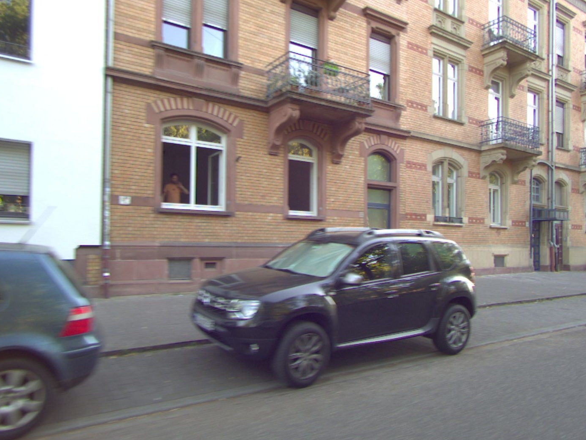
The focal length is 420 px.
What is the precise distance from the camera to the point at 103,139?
27.8 ft

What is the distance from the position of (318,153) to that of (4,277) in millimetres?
9820

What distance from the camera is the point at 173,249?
9.34m

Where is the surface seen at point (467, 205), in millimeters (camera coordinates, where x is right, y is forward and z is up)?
(6505, 16270, 536)

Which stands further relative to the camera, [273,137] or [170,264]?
[273,137]

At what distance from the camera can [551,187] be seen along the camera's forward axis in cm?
2068

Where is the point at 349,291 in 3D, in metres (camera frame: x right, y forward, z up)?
(0.67, 5.08, -0.84)

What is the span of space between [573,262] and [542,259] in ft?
9.04

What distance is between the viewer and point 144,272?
893cm

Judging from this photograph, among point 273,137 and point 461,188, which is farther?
point 461,188

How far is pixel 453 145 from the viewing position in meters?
15.8

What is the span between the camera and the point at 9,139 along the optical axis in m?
7.70

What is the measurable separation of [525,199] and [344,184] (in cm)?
1039

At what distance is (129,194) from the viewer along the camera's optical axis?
887cm

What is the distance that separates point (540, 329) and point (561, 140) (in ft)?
53.9

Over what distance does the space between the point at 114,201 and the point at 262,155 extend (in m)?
3.97

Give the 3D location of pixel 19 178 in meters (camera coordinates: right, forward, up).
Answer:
(-5.36, 7.74, 0.79)

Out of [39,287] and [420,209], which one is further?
[420,209]

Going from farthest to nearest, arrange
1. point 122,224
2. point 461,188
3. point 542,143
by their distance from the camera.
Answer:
1. point 542,143
2. point 461,188
3. point 122,224

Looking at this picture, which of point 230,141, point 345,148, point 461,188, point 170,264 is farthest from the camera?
point 461,188

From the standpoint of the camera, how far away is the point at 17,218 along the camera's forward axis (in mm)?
7446

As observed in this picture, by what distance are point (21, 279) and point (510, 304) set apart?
391 inches

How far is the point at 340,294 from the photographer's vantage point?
4879 mm
